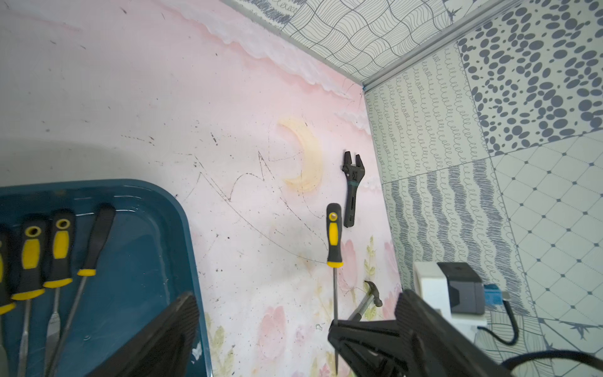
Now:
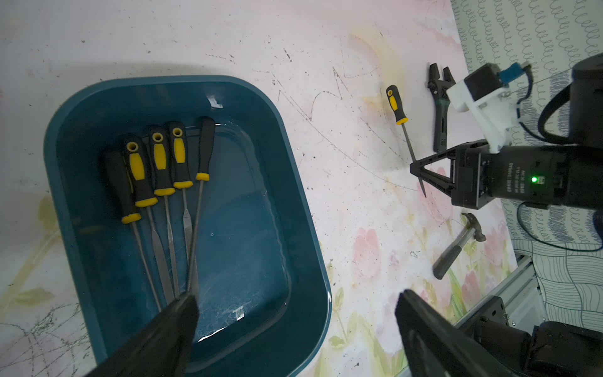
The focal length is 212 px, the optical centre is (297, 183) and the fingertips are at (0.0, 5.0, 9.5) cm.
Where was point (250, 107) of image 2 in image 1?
[157, 204]
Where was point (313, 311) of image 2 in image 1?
out of view
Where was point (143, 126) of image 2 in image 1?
[21, 214]
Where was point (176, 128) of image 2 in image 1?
[62, 219]
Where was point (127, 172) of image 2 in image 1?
out of view
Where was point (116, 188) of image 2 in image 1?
out of view
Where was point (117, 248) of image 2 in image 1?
out of view
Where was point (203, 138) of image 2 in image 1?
[96, 229]
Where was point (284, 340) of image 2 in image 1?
out of view
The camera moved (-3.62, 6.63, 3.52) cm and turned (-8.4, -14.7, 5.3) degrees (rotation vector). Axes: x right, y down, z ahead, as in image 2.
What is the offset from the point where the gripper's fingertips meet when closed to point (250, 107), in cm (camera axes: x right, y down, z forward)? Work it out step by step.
In image 1: (157, 204)
Lens distortion: small, but non-square pixels can throw off triangulation
Depth by eye ≈ 21.6 cm
Right of the camera ≈ -4.7 cm
Down from the camera ≈ -7.2 cm
Offset = (right, down, depth) − fingertips = (-4.7, -7.2, 21.6) − (0.0, 5.0, 9.5) = (-4.7, -12.2, 12.1) cm
Between the fingers? no
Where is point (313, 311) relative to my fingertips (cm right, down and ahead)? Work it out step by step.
In image 1: out of view, so can't triangulate
Depth by eye ≈ 20.8 cm
Right of the camera ≈ 1.6 cm
Down from the camera ≈ 11.8 cm
Offset = (right, down, depth) − fingertips = (1.6, 11.8, 20.8) − (0.0, 5.0, 9.5) = (1.6, 6.8, 11.3) cm
Between the fingers? no
